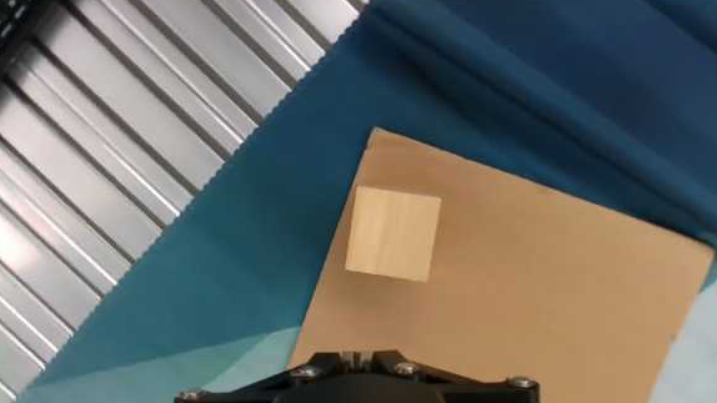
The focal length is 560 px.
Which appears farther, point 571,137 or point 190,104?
point 190,104

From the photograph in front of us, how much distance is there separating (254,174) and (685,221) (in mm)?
343

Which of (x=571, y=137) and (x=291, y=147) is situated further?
(x=291, y=147)

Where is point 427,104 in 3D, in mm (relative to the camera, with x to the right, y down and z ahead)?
(55, -77, 450)

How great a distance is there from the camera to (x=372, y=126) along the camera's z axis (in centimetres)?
45.3

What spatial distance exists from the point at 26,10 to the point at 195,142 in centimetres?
16.0

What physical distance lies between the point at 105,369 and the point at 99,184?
0.517 ft

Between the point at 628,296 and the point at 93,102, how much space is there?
1.504ft

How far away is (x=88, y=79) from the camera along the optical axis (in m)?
0.460

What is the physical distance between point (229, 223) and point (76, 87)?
164 mm

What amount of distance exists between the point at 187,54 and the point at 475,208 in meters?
0.261

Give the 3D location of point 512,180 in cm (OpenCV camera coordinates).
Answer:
(12.2, -1.7, 44.8)

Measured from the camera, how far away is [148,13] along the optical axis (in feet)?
1.491

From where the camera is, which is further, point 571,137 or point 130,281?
point 130,281

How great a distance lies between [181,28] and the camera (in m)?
0.454

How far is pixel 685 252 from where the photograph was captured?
1.469ft

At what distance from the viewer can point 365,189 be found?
393 mm

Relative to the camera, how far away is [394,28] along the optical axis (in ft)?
1.408

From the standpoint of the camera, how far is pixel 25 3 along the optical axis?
0.439m

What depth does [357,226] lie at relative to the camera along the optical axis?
39.5 cm

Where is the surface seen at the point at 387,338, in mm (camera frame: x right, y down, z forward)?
(24, 113, 461)
